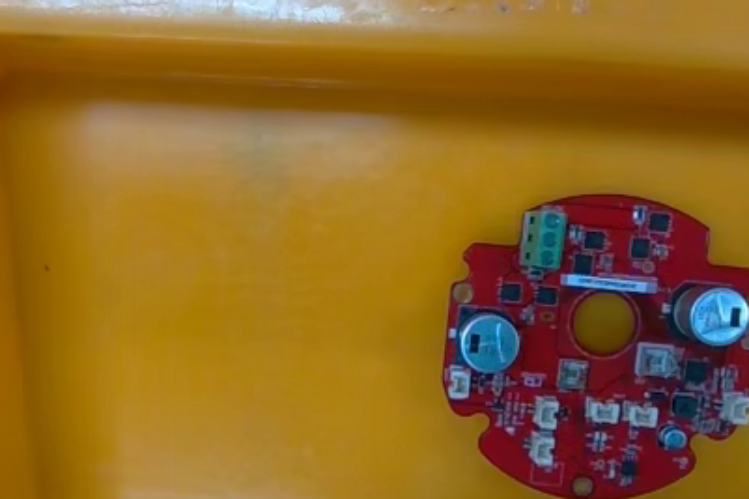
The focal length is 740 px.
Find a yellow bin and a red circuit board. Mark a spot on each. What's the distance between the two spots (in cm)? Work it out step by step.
Yellow bin: at (232, 131), depth ≈ 21.4 cm
Red circuit board: at (645, 255), depth ≈ 21.4 cm
Gap in the image plane ≈ 12.6 cm
Depth gap = 21.4 - 21.4 = 0.0 cm
Distance = √(gap in the image plane² + depth gap²) = √(12.6² + 0.0²) = 12.6 cm
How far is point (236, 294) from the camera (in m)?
0.23
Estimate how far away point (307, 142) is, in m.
0.21
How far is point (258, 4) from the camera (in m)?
0.14
